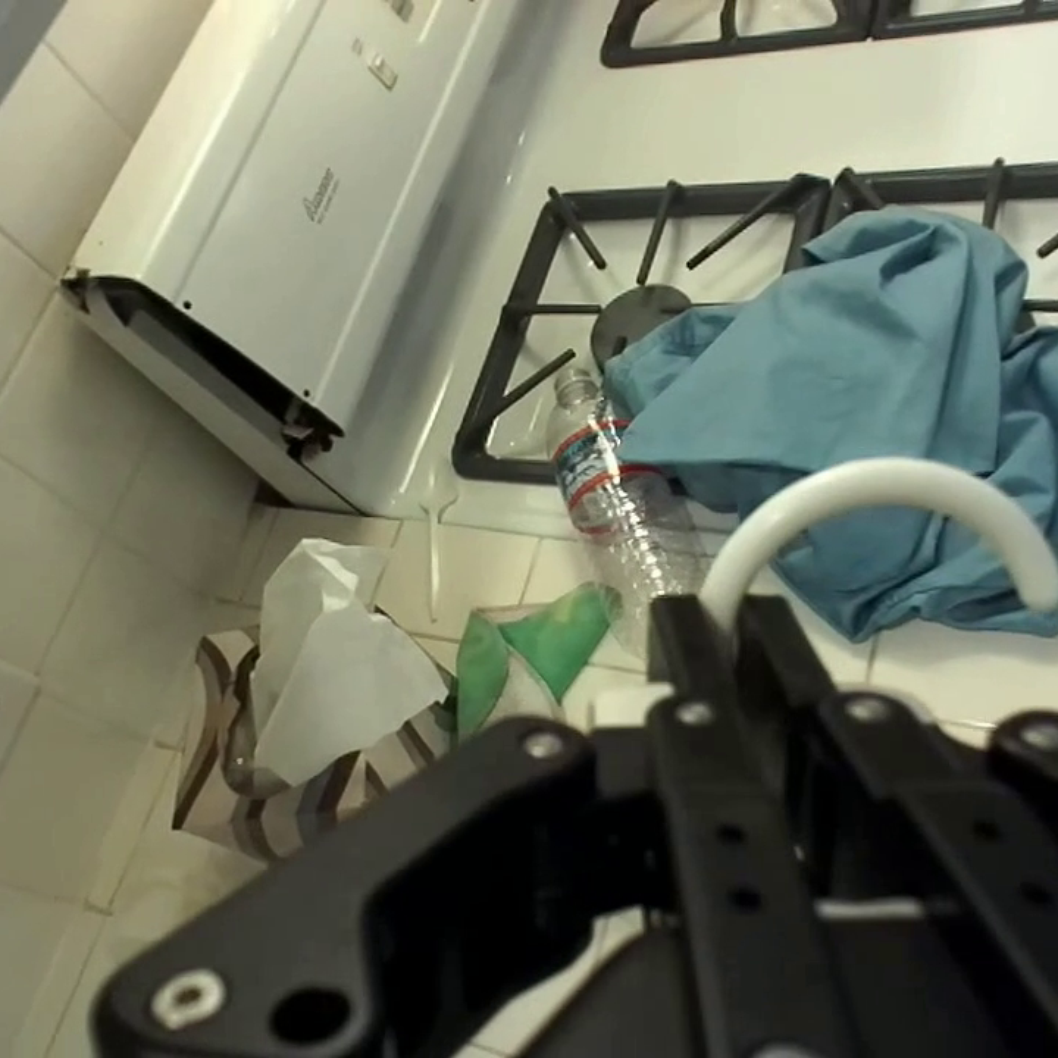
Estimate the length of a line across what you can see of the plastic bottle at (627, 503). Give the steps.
Actual size ≈ 6.4 cm
Opposite edges: (573, 524), (671, 487)
Size in the image = √((671 - 573)² + (524 - 487)²) = 105 px
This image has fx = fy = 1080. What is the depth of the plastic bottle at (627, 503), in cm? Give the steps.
Depth = focal length × actual size / size in the image = 1080 × 6.4 / 105 = 65.8 cm
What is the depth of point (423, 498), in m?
0.773
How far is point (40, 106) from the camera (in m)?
0.620
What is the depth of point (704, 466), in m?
0.625
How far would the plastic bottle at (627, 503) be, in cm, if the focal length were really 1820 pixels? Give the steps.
Depth = focal length × actual size / size in the image = 1820 × 6.4 / 105 = 110.9 cm
